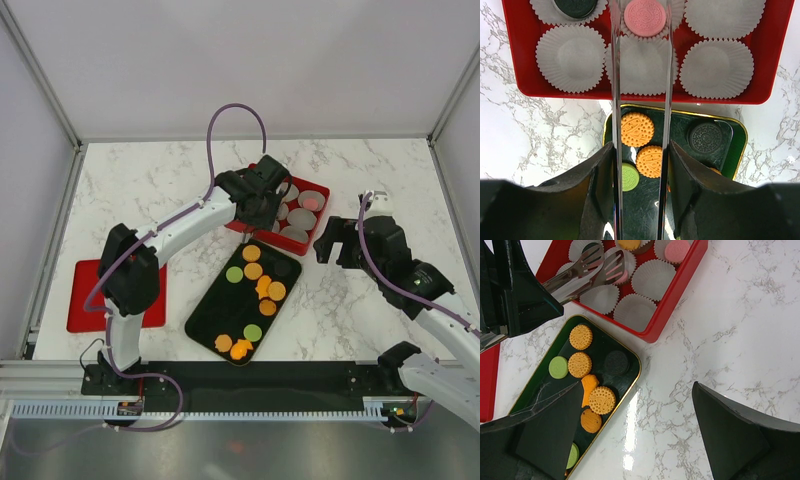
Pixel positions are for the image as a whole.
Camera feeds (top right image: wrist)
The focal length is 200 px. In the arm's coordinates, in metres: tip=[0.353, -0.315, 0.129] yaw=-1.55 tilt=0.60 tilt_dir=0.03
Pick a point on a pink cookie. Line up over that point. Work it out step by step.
Pink cookie: at (645, 17)
Going straight down, the gripper lands at: (642, 113)
Error right in the picture ~ 0.004 m
Error up in the picture ~ 0.107 m
Picture right, in the arm's axes = (cos(yaw), sin(yaw)) = (cos(-1.55), sin(-1.55)) = (0.021, -1.000)
Picture up, in the arm's axes = (-sin(yaw), cos(yaw)) = (1.000, 0.021)
Move = error right * picture right + error up * picture up = 0.004 * (0.021, -1.000) + 0.107 * (1.000, 0.021) = (0.107, -0.002) m
Goal = tip + move = (0.353, -0.315) + (0.107, -0.002) = (0.460, -0.317) m
Length of the move = sqrt(0.107**2 + (-0.002)**2) = 0.107 m
Lined up before the move (within 0.02 m)? 0.107 >= 0.02, so no
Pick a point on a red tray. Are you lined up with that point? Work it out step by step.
Red tray: at (514, 60)
Going straight down, the gripper lands at: (642, 113)
Error right in the picture ~ -0.116 m
Error up in the picture ~ 0.064 m
Picture right, in the arm's axes = (cos(yaw), sin(yaw)) = (cos(-1.55), sin(-1.55)) = (0.021, -1.000)
Picture up, in the arm's axes = (-sin(yaw), cos(yaw)) = (1.000, 0.021)
Move = error right * picture right + error up * picture up = -0.116 * (0.021, -1.000) + 0.064 * (1.000, 0.021) = (0.062, 0.117) m
Goal = tip + move = (0.353, -0.315) + (0.062, 0.117) = (0.415, -0.198) m
Length of the move = sqrt(0.062**2 + 0.117**2) = 0.132 m
Lined up (within 0.02 m)? 0.132 >= 0.02, so no
